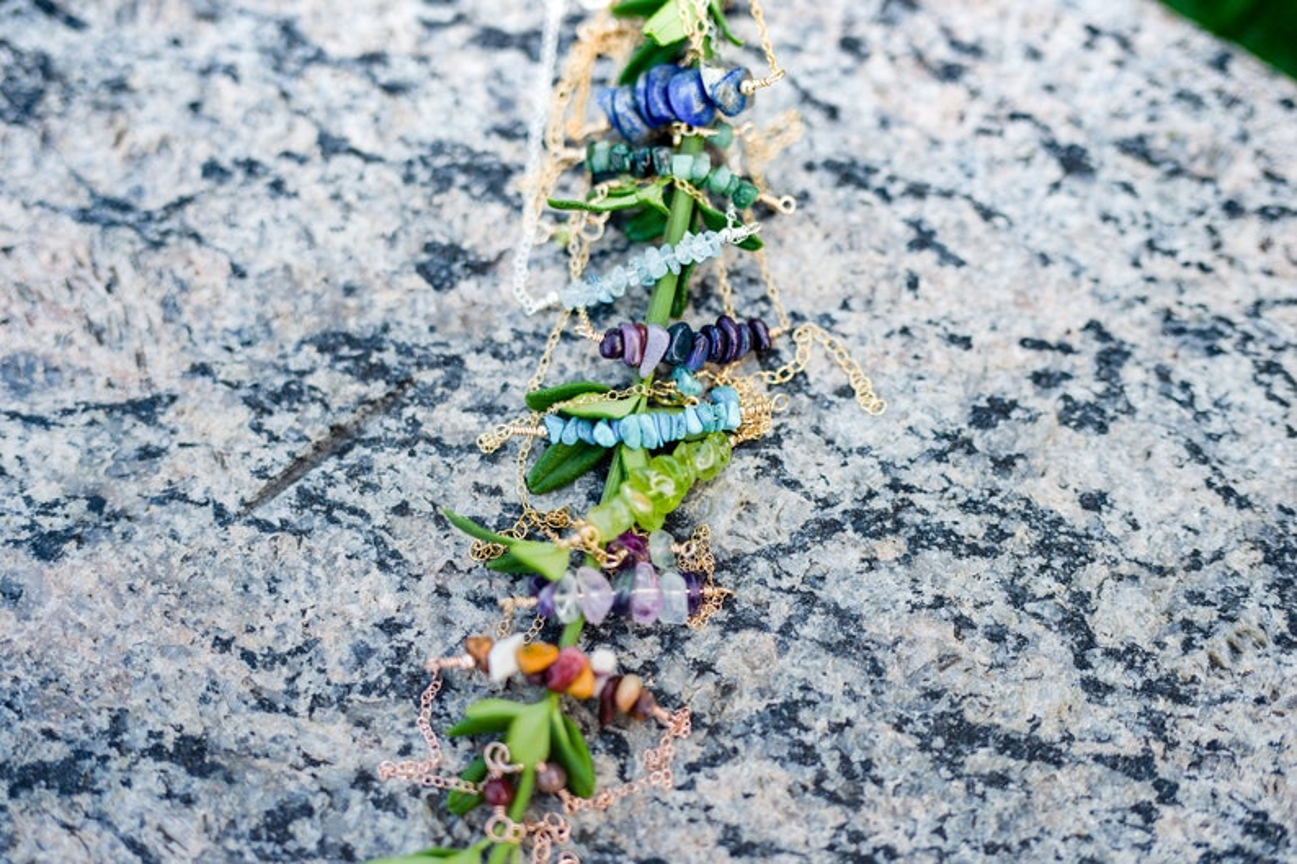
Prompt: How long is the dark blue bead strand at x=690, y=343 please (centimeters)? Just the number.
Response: 3.2

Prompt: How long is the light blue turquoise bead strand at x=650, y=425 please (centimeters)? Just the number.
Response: 3.6

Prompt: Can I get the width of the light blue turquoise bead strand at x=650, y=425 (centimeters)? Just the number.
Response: 0.7

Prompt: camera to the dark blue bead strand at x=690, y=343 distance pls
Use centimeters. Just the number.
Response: 32.8

